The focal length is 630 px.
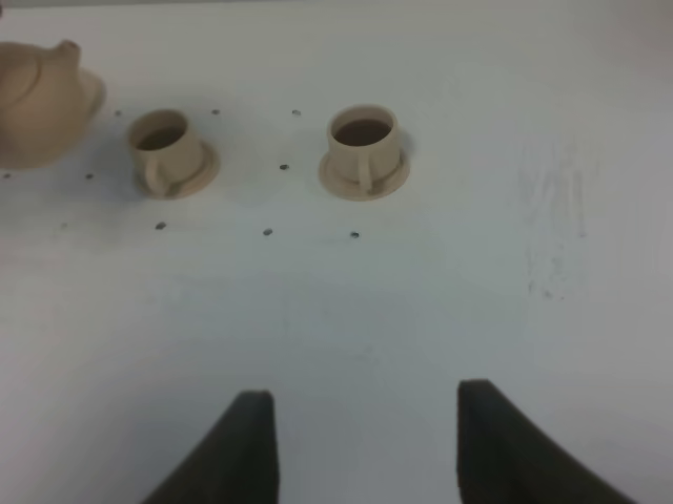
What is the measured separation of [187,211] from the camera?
523 millimetres

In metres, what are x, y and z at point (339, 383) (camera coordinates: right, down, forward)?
(0.003, 0.081, 0.400)

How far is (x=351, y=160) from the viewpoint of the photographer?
1.578 feet

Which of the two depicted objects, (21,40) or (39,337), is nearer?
(39,337)

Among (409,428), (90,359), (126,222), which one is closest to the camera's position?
(409,428)

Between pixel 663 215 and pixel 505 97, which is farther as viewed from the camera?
pixel 505 97

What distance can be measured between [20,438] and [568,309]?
358 mm

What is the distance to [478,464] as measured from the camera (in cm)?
10.2

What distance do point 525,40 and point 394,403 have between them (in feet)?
1.348

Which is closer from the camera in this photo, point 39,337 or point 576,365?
point 576,365

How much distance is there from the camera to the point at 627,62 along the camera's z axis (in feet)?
1.900

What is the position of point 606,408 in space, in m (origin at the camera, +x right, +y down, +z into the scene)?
(0.156, 0.088, 0.367)

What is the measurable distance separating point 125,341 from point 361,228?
0.189 metres

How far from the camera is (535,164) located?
508 millimetres

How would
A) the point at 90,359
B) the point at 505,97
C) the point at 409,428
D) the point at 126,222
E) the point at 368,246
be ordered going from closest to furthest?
the point at 409,428, the point at 90,359, the point at 368,246, the point at 126,222, the point at 505,97

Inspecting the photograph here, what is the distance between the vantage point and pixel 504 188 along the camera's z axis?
49.5 cm

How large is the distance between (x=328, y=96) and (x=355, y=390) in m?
0.315

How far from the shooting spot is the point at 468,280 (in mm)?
440

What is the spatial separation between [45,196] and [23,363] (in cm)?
17.6

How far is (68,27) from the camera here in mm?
758

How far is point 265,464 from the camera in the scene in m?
0.105

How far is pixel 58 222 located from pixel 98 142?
0.103 metres

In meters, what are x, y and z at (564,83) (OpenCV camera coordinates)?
(0.205, -0.154, 0.571)
